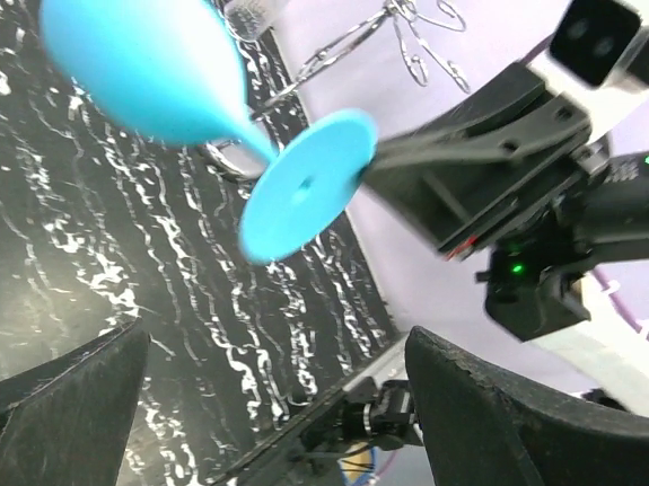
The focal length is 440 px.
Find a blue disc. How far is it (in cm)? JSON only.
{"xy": [308, 185], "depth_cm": 19.0}
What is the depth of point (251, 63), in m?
0.792
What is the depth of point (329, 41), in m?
0.852
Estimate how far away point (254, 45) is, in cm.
81.3
